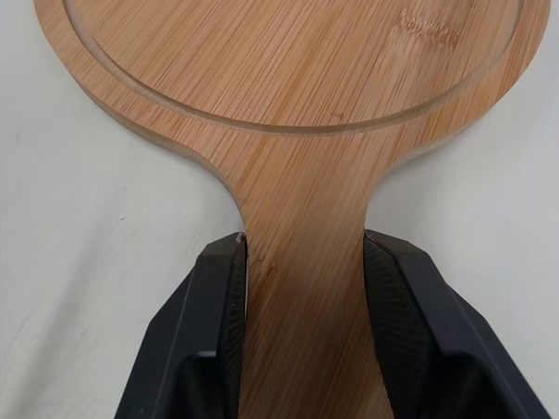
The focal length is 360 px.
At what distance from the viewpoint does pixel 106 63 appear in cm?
11.8

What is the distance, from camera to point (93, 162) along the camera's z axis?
0.122 meters

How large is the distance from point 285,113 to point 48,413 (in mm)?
107

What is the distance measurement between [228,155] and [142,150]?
3.7 cm

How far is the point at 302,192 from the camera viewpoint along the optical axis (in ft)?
0.333

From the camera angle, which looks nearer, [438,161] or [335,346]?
[335,346]

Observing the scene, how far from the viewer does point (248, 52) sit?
121 mm

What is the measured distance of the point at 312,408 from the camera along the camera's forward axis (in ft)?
0.282

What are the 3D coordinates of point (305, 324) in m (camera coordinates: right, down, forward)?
(0.007, 0.029, 0.091)

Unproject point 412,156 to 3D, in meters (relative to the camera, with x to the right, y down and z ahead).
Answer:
(0.041, -0.016, 0.111)

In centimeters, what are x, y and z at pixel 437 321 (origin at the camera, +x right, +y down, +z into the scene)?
(2.7, 1.9, 6.1)

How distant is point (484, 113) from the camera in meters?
0.116

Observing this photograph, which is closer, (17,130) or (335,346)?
(335,346)

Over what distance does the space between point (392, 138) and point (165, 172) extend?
0.238 ft

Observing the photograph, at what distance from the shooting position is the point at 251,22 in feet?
0.409

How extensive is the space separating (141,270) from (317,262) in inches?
2.11

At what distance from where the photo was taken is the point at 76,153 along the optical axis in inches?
4.85

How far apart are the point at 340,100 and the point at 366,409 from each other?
8.8 cm

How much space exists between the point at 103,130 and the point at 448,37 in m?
0.127

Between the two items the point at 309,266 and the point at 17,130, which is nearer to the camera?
the point at 309,266

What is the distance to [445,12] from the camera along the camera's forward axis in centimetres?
12.8
